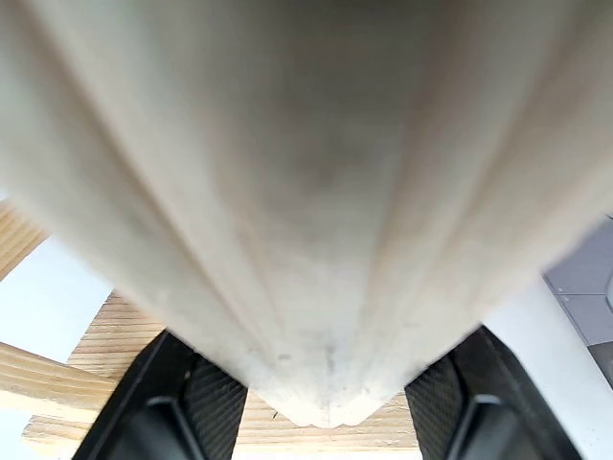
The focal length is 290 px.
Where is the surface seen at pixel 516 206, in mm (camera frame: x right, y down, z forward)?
(32, -7, 47)

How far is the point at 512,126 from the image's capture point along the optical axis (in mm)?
41

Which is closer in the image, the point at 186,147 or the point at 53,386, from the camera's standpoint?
the point at 186,147

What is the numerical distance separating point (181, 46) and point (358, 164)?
0.028 m

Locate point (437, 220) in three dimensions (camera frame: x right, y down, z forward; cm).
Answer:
(2.0, -0.4, 4.7)

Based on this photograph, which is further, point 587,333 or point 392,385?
point 587,333

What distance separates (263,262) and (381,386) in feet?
0.151

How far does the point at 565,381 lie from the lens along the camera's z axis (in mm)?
201

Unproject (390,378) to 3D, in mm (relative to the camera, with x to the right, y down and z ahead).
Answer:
(18, 31, 70)

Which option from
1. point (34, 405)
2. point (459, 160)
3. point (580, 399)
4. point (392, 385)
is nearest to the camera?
point (459, 160)

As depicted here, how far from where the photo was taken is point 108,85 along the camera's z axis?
0.041m

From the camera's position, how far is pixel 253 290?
0.055 meters

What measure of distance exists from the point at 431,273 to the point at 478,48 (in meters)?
0.033

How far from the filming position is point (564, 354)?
216 millimetres

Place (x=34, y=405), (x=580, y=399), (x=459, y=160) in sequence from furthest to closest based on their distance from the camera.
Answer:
(x=580, y=399) → (x=34, y=405) → (x=459, y=160)

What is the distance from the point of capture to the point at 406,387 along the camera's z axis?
0.250 ft

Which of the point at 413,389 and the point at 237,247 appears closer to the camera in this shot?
the point at 237,247

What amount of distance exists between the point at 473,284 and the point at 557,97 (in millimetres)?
32

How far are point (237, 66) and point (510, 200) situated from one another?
0.044 meters

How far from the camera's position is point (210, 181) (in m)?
0.044

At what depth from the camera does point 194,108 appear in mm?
40

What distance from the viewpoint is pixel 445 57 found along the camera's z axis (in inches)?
1.43
